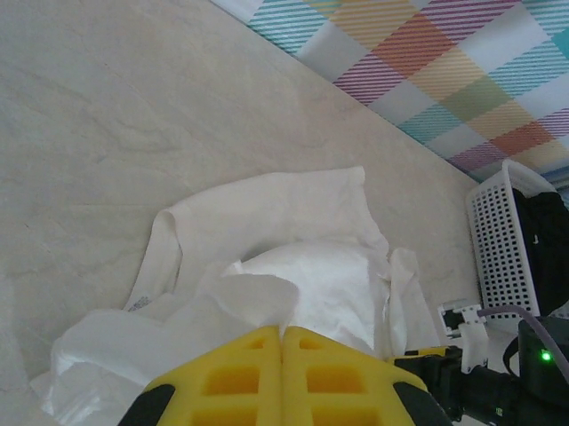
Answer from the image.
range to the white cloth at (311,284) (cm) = 42.0
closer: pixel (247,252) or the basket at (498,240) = pixel (247,252)
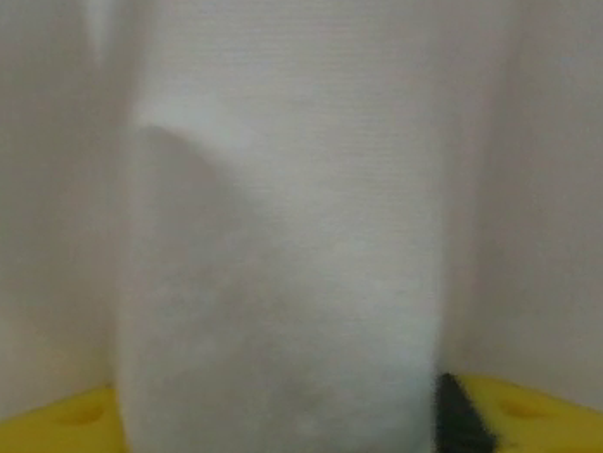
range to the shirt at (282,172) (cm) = 8.0
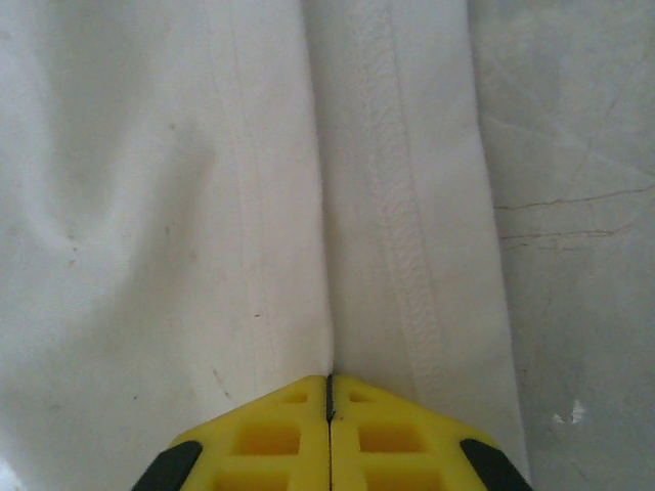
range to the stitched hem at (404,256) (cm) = 8.0
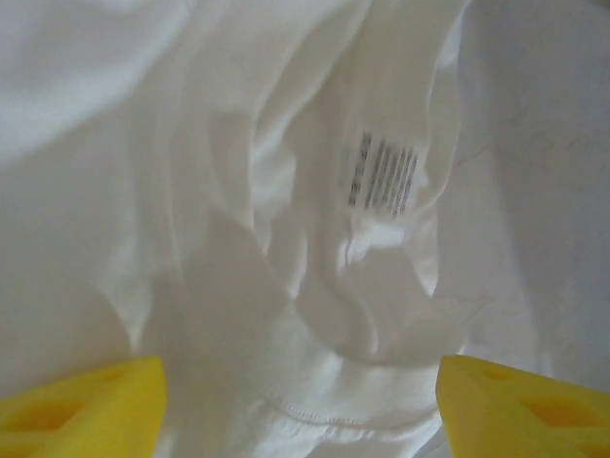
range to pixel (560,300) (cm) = 26.6
